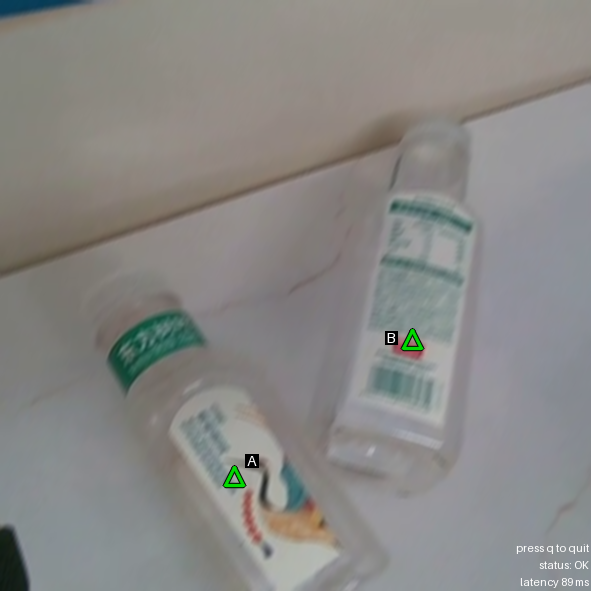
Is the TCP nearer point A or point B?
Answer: That would be point A.
